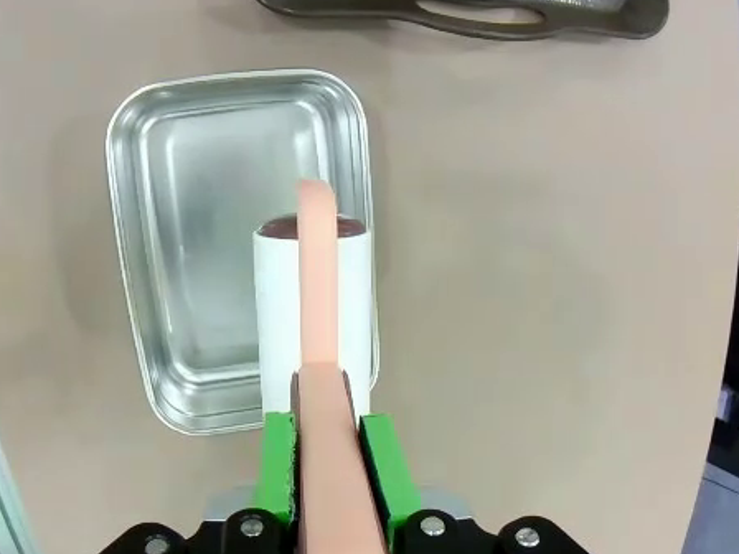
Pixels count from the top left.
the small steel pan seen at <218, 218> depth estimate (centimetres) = 33.5
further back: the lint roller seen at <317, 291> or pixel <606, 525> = pixel <606, 525>
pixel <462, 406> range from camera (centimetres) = 41.0
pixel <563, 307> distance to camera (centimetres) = 41.4
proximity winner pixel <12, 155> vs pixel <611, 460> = pixel <12, 155>
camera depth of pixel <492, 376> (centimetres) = 41.1
